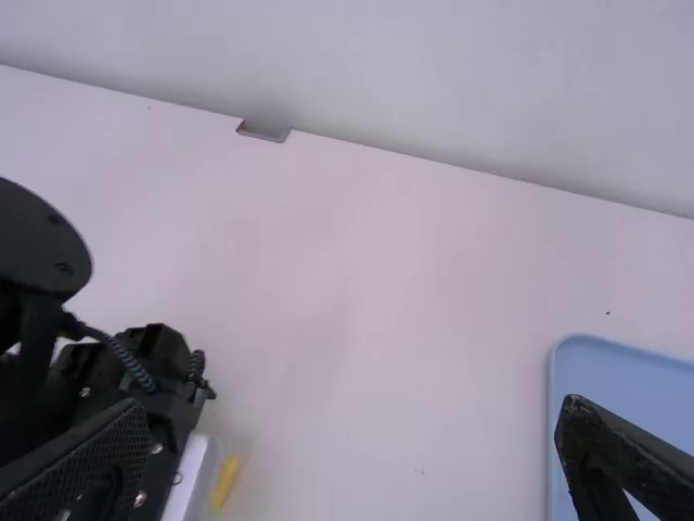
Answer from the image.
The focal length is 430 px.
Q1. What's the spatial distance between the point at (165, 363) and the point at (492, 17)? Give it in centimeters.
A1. 40.7 centimeters

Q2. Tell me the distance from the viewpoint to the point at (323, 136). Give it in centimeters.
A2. 55.8 centimeters

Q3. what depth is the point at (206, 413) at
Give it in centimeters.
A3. 32.3 centimeters

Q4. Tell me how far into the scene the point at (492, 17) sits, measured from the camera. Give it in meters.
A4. 0.398 meters

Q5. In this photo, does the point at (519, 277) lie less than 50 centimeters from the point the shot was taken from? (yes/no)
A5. Yes

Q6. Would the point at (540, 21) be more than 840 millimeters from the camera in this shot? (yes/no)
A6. No

